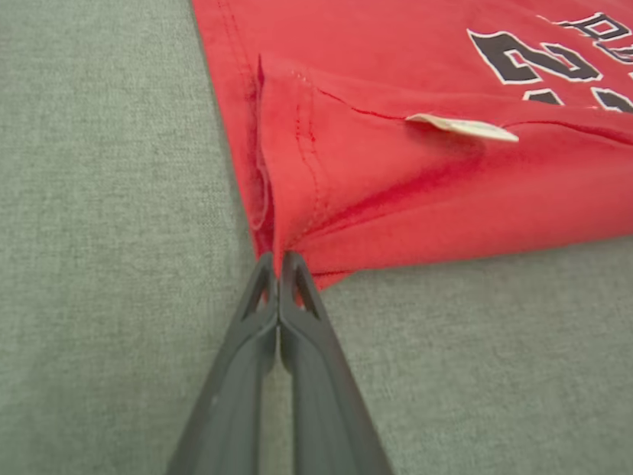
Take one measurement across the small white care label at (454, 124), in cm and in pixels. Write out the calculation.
Actual span: about 4.7 cm
Edges: (407, 117), (514, 134)
Apparent span = sqrt((514 - 407)^2 + (134 - 117)^2) = 108 px
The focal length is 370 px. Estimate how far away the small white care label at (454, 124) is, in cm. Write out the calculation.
Distance = focal length * actual span / apparent span = 370 * 4.7 / 108 = 16.1 cm
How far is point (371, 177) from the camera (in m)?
0.129
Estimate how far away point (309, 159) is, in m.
0.126
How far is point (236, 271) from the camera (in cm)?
11.3
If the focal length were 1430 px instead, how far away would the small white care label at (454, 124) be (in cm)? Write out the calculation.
Distance = focal length * actual span / apparent span = 1430 * 4.7 / 108 = 62.2 cm
